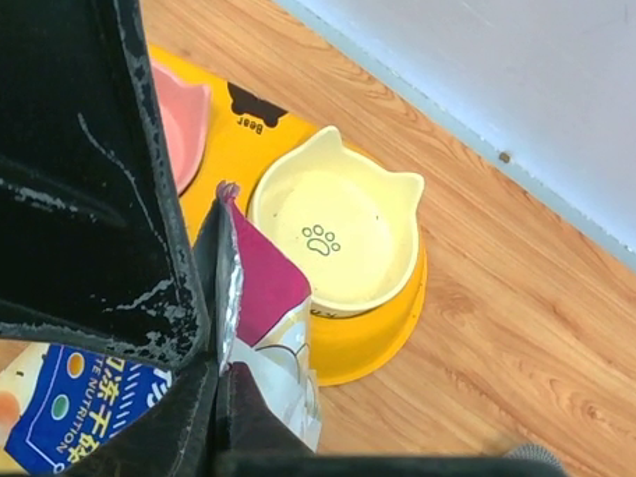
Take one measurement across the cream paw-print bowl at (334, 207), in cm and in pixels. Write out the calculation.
Actual size ≈ 12.6 cm
Opposite edges: (300, 147), (399, 290)
Apparent size = sqrt((399 - 300)^2 + (290 - 147)^2) = 174 px
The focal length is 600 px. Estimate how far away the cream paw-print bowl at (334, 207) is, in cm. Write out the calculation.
Distance = focal length * actual size / apparent size = 600 * 12.6 / 174 = 43.4 cm
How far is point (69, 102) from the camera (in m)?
0.084
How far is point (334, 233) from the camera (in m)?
0.456
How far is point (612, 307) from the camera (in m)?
0.554
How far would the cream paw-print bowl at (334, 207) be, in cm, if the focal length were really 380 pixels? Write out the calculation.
Distance = focal length * actual size / apparent size = 380 * 12.6 / 174 = 27.5 cm
